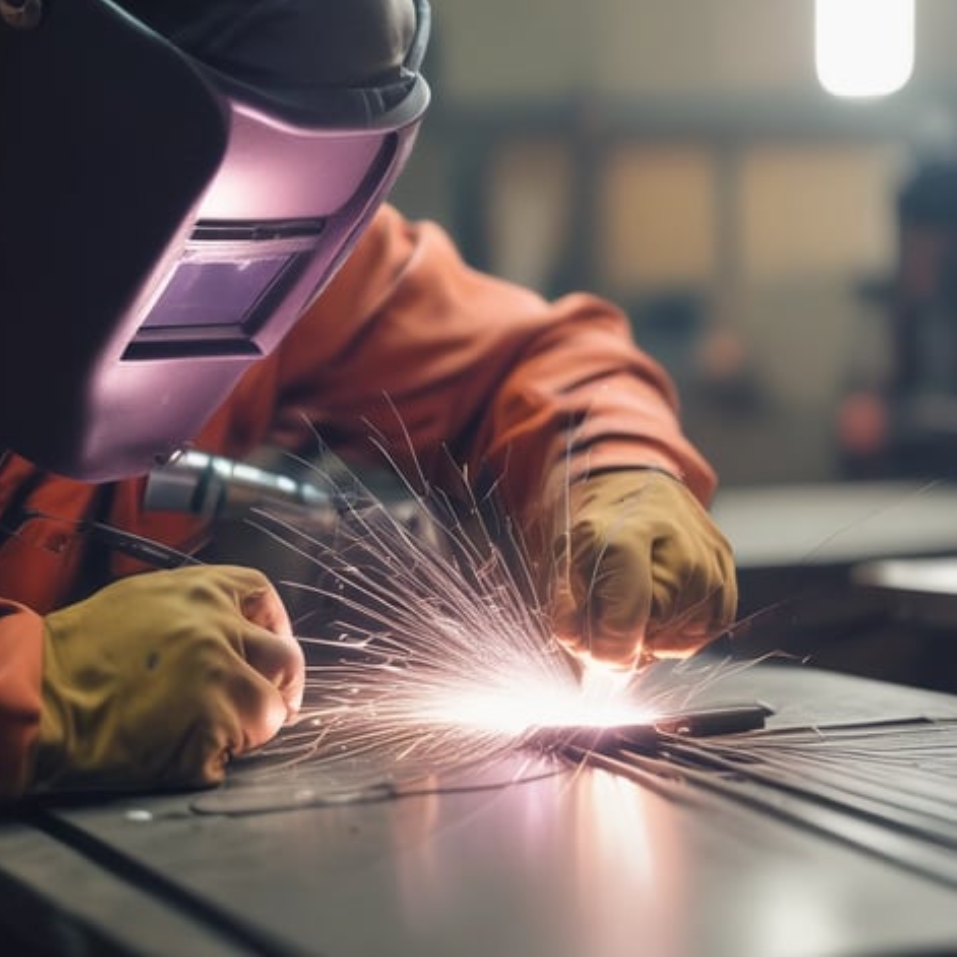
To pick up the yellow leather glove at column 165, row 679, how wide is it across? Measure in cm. about 12 centimeters
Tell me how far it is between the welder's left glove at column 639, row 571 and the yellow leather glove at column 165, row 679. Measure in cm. about 33 centimeters
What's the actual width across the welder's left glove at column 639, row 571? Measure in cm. about 11 centimeters
